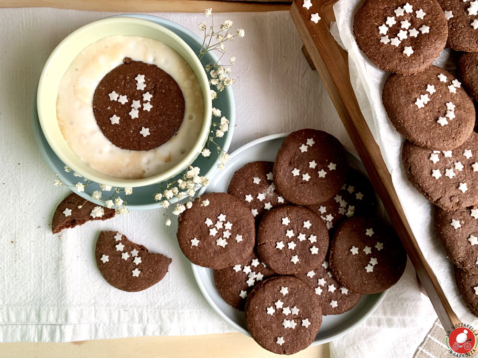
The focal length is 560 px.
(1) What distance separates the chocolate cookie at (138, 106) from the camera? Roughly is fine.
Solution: 15 in.
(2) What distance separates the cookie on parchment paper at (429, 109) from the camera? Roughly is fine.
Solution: 15 in.
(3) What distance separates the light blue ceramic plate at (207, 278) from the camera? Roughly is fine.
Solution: 18 in.
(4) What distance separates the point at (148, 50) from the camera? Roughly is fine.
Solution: 15 in.
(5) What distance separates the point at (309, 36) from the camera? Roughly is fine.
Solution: 15 in.
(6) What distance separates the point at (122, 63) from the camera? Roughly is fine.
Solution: 15 in.
